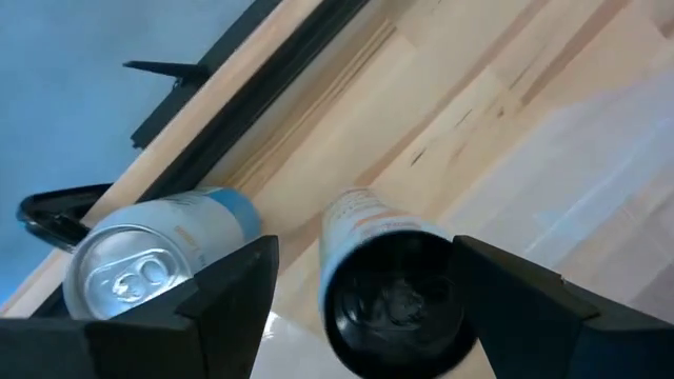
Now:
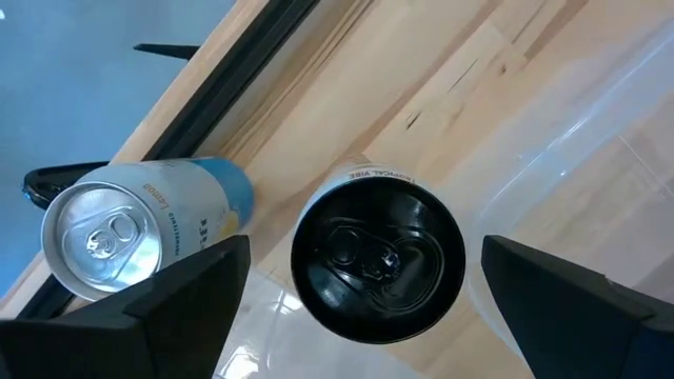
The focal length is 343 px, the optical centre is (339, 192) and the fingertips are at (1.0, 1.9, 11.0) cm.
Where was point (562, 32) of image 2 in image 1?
[554, 80]
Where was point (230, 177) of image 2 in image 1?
[241, 208]
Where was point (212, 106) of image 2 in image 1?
[221, 139]
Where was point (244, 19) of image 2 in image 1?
[257, 54]
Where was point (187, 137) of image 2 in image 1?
[194, 169]
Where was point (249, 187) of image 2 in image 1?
[257, 217]
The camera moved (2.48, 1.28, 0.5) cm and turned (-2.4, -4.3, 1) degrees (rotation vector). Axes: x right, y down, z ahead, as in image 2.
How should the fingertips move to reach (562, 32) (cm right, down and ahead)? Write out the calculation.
Same point in image 1: (554, 80)
Lens distortion: small
Corrected for the turn = (554, 80) rotated by (2.4, 4.3, -1) degrees = (593, 53)
Shift in x = 593 - 562 = 31 px
Pixels from centre = 593 - 339 = 254 px
Depth = (focal length · move right - pixels from centre · move ahead) / shift = (343 · 2.48 - 254 · 0.5) / 31 = (850.64 - 127) / 31 = 723.64 / 31 = 23.3 cm
Right of the camera ≈ 15.4 cm
Down from the camera ≈ -11.1 cm
From the fingertips = (right, down, depth) - fingertips = (15.4, -11.1, 23.3) - (1.0, 1.9, 11.0) = (14.4, -13.0, 12.3) cm
Would the fingertips close on that exact spot? no
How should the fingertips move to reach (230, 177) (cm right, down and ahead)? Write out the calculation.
Same point in image 1: (241, 208)
Lens distortion: small
Corrected for the turn = (241, 208) rotated by (2.4, 4.3, -1) degrees = (269, 195)
Shift in x = 269 - 230 = 39 px
Pixels from centre = 269 - 339 = -70 px
Depth = (focal length · move right - pixels from centre · move ahead) / shift = (343 · 2.48 - (-70) · 0.5) / 39 = (850.64 - (-35)) / 39 = 885.64 / 39 = 22.7 cm
Right of the camera = (x - centre x) · depth / focal length = (230 - 339) · 22.7 / 343 = -7.2 cm
Down from the camera = (y - centre y) · depth / focal length = (177 - 192) · 22.7 / 343 = -1.0 cm
From the fingertips = (right, down, depth) - fingertips = (-7.2, -1.0, 22.7) - (1.0, 1.9, 11.0) = (-8.2, -2.9, 11.7) cm
Would the fingertips close on that exact spot? no
